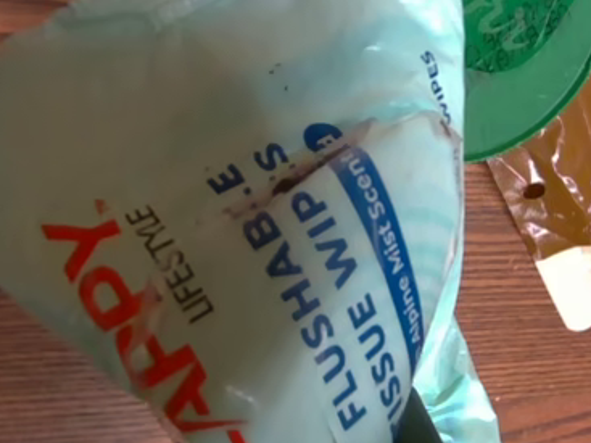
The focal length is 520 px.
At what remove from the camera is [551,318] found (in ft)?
0.74

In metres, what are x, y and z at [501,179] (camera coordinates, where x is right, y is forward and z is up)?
(0.079, 0.199, 0.016)

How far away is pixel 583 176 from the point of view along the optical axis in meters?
0.19

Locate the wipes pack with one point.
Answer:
[187, 218]

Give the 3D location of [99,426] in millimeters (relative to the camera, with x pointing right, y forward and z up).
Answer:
(-77, 203, -80)

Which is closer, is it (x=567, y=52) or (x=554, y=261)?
(x=567, y=52)

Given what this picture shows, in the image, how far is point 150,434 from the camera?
0.21m

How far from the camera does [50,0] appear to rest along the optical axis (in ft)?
0.52

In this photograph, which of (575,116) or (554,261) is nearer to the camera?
(575,116)

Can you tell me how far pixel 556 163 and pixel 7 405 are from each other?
8.70 inches

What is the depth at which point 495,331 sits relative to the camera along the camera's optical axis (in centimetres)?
22.2

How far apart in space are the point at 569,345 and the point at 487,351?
4.0 centimetres

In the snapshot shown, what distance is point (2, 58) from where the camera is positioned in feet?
0.53

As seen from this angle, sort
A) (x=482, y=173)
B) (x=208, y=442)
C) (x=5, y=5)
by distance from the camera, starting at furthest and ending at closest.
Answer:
1. (x=482, y=173)
2. (x=5, y=5)
3. (x=208, y=442)

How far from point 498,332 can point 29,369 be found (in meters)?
0.19

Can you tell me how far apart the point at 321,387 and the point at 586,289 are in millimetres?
195

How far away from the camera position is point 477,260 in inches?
8.28

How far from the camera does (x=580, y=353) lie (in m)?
0.23
